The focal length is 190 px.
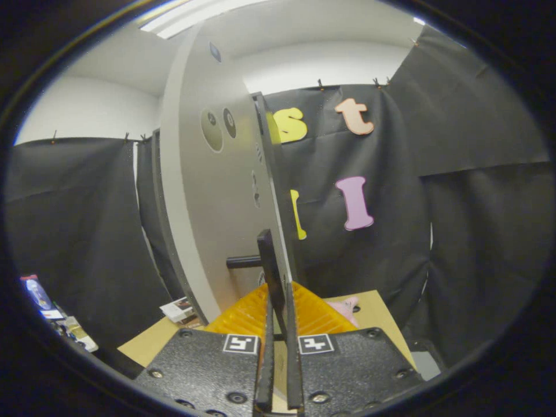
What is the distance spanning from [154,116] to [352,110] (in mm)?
2070

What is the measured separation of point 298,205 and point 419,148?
789 millimetres

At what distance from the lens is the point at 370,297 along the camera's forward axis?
0.723 m

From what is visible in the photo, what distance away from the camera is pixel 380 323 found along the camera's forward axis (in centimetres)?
50.8

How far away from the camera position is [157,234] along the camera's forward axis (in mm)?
1029

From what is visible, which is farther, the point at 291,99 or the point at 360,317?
the point at 291,99

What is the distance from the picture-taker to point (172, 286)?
103.9cm

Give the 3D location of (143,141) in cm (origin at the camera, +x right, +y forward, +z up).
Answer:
(-102.9, 105.1, 59.7)

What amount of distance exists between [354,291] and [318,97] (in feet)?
4.494

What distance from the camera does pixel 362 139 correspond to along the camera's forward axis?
34.70 inches

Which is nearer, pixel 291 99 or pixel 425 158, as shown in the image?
pixel 425 158

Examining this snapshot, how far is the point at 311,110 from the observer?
0.934 meters

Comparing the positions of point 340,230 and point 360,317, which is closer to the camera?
point 360,317

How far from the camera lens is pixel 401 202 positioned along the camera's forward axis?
852mm

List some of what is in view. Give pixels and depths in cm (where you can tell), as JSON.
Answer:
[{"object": "worktop", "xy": [376, 307], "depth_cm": 62.9}, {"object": "shoe cabinet door", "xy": [216, 203]}, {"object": "pink shoe", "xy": [346, 307], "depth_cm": 61.4}]

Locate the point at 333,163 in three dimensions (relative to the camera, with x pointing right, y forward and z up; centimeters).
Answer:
(29.3, 93.5, 27.3)

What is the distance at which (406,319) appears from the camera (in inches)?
33.32

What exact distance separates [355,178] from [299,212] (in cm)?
36.9
